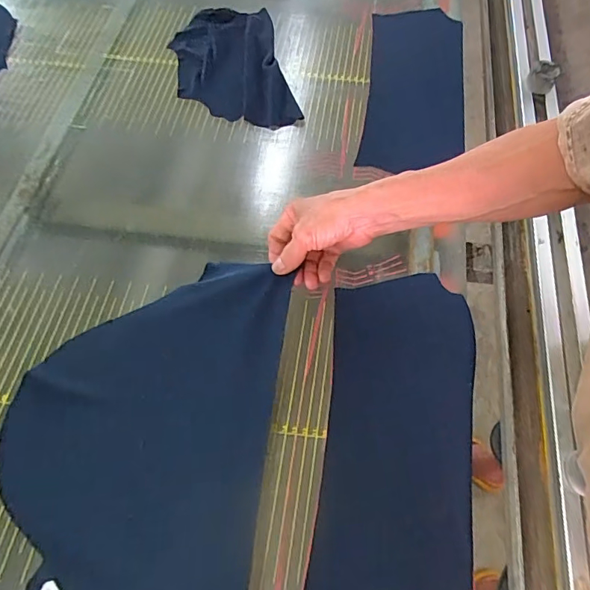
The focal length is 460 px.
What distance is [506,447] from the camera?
18.06 inches

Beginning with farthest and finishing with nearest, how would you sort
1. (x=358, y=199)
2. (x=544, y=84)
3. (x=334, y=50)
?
(x=334, y=50) → (x=544, y=84) → (x=358, y=199)

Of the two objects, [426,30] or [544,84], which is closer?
[544,84]

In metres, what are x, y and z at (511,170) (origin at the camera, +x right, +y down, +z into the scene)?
(0.194, -0.111, 0.383)

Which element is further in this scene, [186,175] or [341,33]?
[341,33]

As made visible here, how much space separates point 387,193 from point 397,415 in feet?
0.767

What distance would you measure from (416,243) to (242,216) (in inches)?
8.89

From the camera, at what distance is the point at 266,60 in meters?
0.675

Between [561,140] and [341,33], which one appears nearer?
[561,140]

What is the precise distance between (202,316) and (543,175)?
0.362m

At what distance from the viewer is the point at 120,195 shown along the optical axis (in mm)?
622

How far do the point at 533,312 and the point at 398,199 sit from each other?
20.3 centimetres

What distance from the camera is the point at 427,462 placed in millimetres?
468

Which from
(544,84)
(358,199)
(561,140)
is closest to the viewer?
(561,140)

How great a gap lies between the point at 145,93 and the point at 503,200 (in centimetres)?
53.1

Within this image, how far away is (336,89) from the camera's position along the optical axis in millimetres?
652

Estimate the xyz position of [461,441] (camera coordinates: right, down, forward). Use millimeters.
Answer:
(172, 148, 467)

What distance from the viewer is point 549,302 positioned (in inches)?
18.83

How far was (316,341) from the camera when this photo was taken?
1.669ft

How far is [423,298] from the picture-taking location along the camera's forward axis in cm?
50.8

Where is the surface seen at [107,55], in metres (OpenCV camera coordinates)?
(-0.270, -0.356, 0.702)

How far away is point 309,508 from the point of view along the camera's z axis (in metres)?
0.448

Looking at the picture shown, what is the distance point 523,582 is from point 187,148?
612 mm
